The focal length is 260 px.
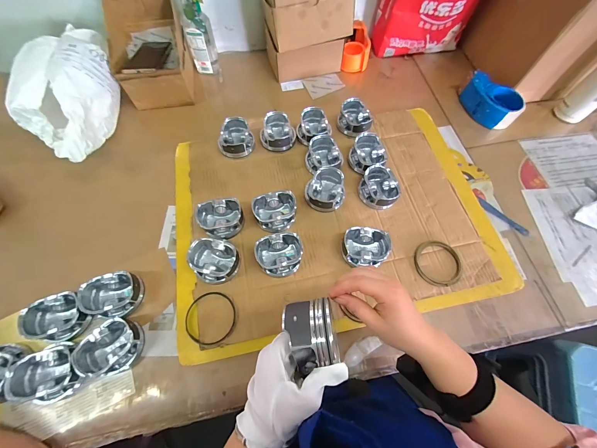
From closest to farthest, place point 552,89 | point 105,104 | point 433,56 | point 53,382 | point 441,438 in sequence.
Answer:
point 441,438 → point 53,382 → point 105,104 → point 552,89 → point 433,56

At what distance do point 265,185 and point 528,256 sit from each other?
22.33 inches

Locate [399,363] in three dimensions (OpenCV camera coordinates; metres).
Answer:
(0.136, 0.187, 0.347)

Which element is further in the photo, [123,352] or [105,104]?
[105,104]

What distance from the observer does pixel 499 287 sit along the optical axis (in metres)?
0.50

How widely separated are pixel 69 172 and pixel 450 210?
0.87 m

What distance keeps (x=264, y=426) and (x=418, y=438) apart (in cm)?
13.3

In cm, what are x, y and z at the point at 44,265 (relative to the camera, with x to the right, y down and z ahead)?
(-50.5, 8.2, 51.4)

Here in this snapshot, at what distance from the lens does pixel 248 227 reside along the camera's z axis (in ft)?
1.76

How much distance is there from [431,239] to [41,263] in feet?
2.58

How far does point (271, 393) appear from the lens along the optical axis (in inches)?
9.71

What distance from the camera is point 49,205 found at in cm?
55.6

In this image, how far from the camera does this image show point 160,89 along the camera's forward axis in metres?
0.63

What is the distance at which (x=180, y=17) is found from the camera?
2.099 ft

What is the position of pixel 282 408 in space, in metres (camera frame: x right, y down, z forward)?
(-0.015, 0.169, 0.237)

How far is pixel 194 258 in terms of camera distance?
0.49m

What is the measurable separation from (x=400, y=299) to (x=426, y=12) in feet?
2.45

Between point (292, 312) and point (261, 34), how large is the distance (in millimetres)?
801

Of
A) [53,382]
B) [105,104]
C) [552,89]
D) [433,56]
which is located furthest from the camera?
[433,56]

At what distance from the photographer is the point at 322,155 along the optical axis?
2.014 ft

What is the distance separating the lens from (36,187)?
0.58 metres

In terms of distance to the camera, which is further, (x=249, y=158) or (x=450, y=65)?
(x=450, y=65)

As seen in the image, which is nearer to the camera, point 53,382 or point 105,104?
point 53,382
